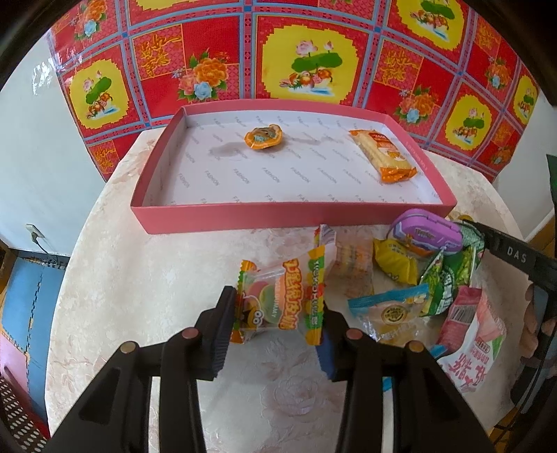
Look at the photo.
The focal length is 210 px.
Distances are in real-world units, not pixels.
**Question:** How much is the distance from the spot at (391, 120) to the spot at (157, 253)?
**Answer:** 31.5 cm

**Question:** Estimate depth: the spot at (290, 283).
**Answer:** 10.1 cm

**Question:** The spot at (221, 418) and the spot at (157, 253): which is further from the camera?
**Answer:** the spot at (157, 253)

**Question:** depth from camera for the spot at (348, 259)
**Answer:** 12.2 cm

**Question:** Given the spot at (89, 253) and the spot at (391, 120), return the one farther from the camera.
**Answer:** the spot at (391, 120)

